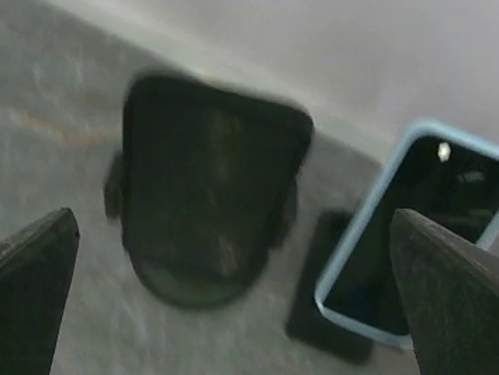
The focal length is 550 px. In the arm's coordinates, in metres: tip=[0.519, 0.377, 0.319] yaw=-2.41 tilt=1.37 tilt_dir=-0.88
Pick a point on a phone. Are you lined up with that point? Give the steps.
Phone: at (447, 175)
Where the gripper would land if lowered straight down: (166, 365)
Error right in the image ≈ 0.147 m
Error up in the image ≈ 0.083 m
Image right, in the arm's axes = (cos(yaw), sin(yaw)) = (cos(-2.41), sin(-2.41)) = (-0.744, -0.668)
Image up, in the arm's axes = (-sin(yaw), cos(yaw)) = (0.668, -0.744)
Move = error right × image right + error up × image up = 0.147 × (-0.744, -0.668) + 0.083 × (0.668, -0.744) = (-0.054, -0.160) m
New position = tip + move = (0.519, 0.377) + (-0.054, -0.160) = (0.465, 0.217) m
Distance to move = √((-0.054)² + (-0.160)²) = 0.169 m
Lined up (within 0.02 m)? 0.169 ≥ 0.02, so no
